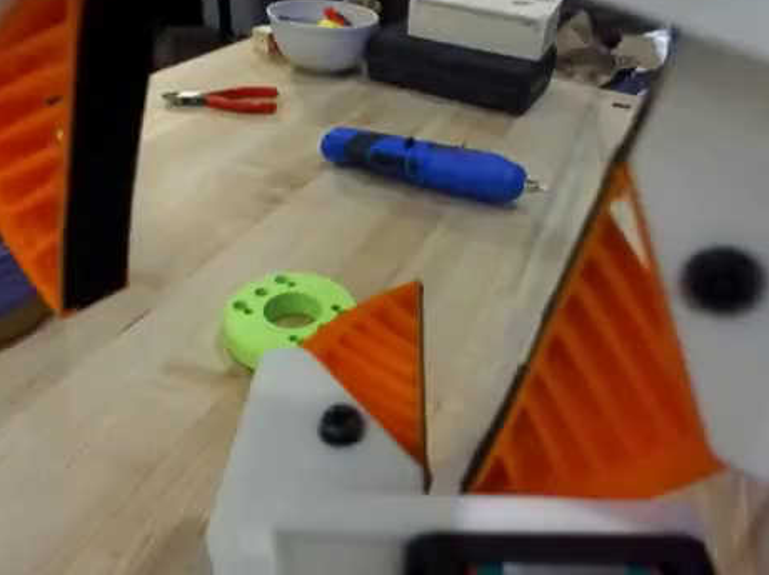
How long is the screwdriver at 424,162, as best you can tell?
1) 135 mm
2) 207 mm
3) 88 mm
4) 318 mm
2)
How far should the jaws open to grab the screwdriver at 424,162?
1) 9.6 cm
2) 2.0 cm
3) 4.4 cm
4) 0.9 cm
3)
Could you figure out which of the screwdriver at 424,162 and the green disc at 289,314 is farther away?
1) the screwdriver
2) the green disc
1)
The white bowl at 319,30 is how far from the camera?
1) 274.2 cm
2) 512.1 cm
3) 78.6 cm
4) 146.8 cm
3)
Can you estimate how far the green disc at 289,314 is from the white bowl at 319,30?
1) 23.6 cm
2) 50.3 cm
2)
